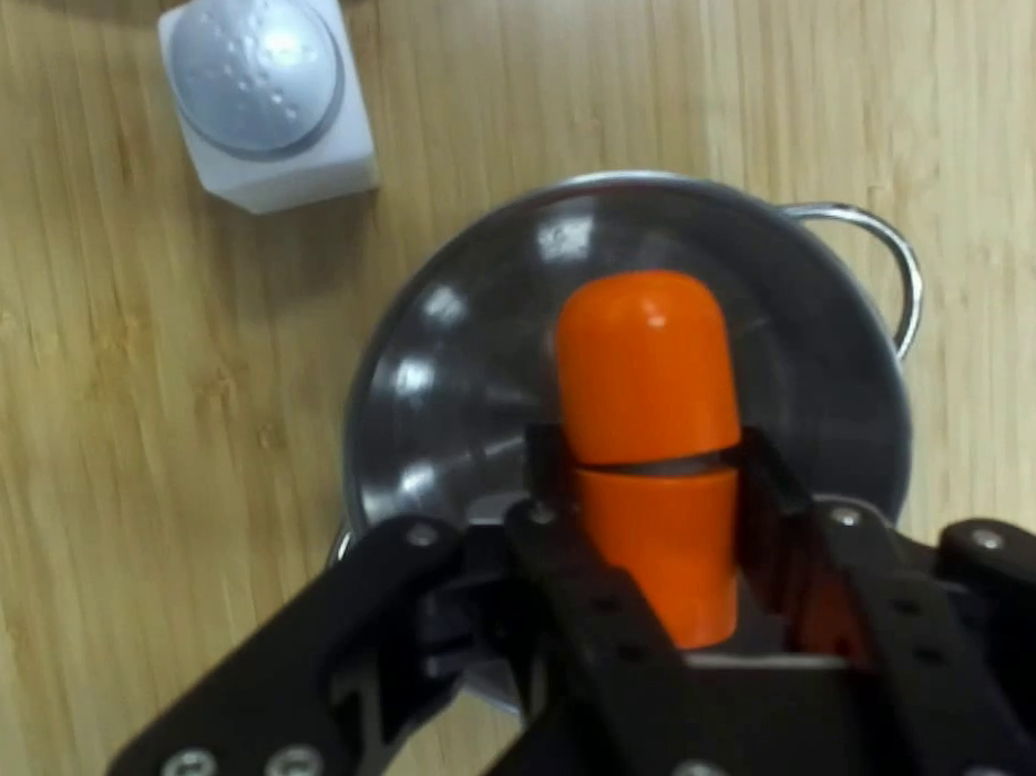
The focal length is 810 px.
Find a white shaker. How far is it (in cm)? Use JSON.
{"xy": [255, 49], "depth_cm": 14.5}
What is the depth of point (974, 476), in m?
0.233
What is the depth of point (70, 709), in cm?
23.0
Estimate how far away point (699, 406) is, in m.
0.146
